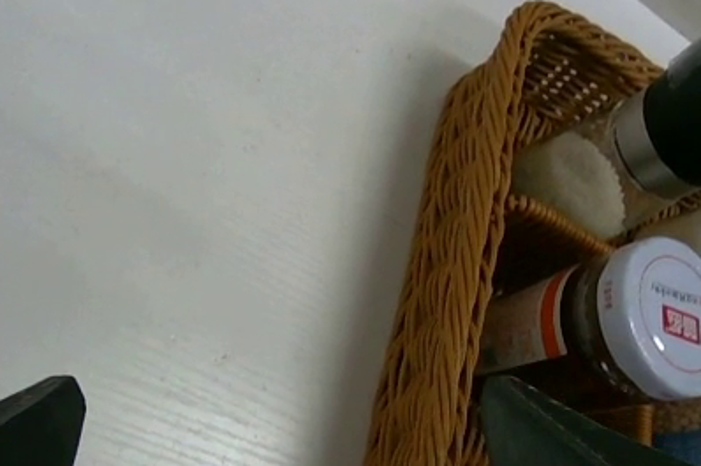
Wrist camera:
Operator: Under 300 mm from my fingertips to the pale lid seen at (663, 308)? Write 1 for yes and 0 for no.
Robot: 1
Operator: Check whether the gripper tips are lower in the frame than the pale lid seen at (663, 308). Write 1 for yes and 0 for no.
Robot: 1
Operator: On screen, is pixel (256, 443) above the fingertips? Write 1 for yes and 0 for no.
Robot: 0
